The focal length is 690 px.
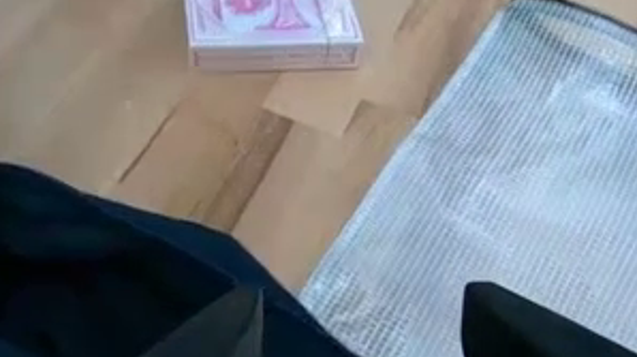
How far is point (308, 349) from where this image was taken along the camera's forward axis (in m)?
0.201

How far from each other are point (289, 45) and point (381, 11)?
7.9 centimetres

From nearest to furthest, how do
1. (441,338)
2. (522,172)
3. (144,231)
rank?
(144,231)
(441,338)
(522,172)

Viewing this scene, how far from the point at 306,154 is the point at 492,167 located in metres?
0.092

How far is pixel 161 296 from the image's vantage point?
0.263 metres

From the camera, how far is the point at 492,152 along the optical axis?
0.349 m

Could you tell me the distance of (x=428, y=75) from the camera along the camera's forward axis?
15.25 inches

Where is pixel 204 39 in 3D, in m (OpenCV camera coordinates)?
(-0.058, -0.071, 0.355)

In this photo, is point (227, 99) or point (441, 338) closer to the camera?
point (441, 338)

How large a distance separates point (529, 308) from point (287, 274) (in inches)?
8.42

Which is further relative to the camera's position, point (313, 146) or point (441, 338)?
point (313, 146)

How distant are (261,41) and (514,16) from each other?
0.145 m

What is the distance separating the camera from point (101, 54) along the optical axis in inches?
14.27

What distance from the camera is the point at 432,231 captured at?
320mm

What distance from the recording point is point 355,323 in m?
0.289

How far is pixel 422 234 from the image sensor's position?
0.319m

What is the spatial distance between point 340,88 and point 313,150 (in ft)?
0.152

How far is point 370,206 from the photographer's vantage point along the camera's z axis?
32.5 cm

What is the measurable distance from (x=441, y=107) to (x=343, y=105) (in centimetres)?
5.1

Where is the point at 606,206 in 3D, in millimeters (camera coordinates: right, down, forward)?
(140, 14, 339)

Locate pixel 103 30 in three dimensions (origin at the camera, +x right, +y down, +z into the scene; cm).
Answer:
(-11.5, -7.9, 37.2)

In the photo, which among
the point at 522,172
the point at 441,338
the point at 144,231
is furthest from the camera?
the point at 522,172

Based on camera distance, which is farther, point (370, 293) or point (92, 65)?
point (92, 65)
